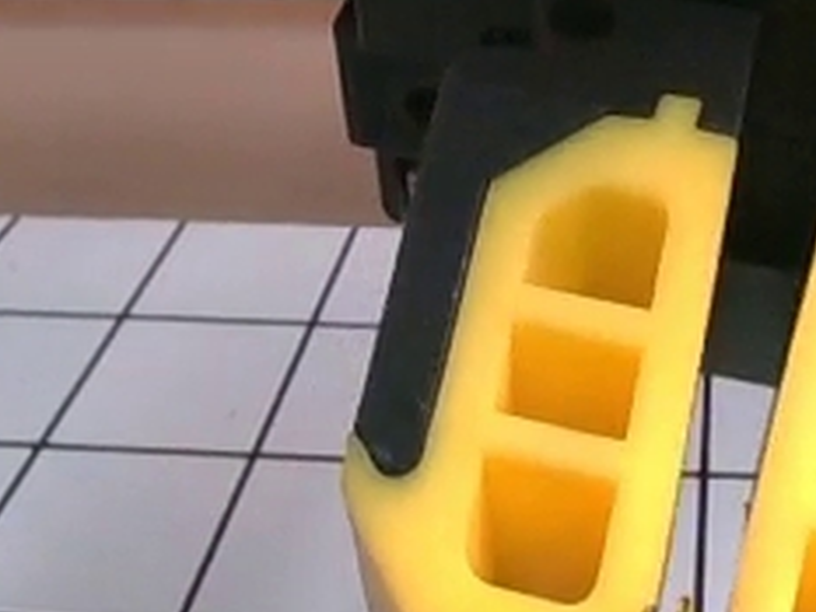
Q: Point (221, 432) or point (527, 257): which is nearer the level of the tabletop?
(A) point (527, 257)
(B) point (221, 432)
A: B
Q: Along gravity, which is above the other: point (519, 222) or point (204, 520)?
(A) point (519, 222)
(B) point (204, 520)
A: A
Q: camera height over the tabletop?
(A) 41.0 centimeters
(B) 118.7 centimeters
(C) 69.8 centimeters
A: A
